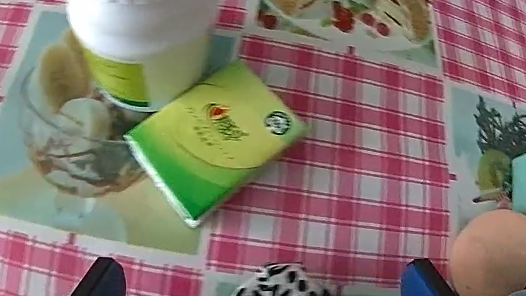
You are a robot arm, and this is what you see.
Locate a green carton with one point.
x=218, y=141
